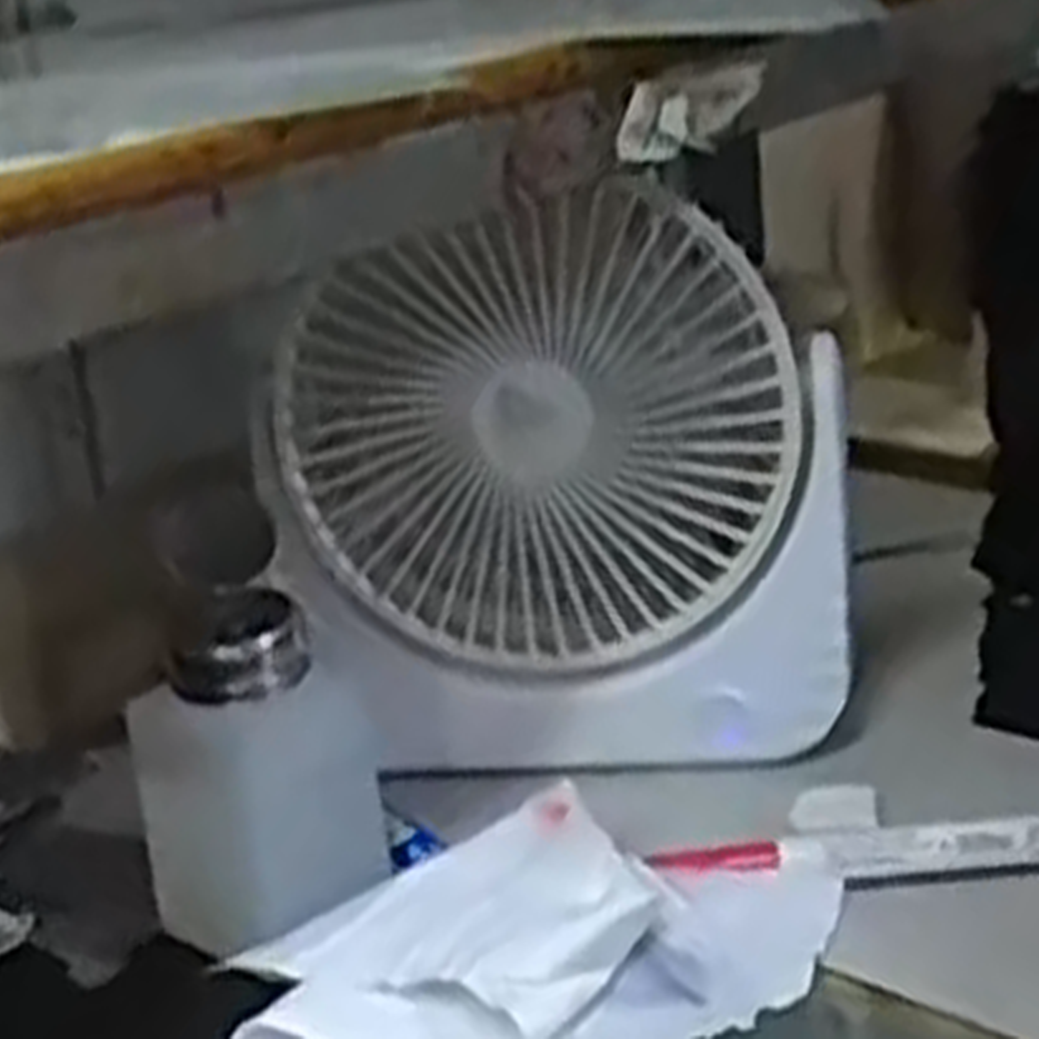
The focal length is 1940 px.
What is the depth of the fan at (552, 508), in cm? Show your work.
Endpoints: (620, 172), (620, 767)
Actual span ≈ 19.2 cm
Span in pixels = 767 − 172 = 595 px
Distance = focal length × actual span / span in pixels = 1940 × 19.2 / 595 = 62.6 cm
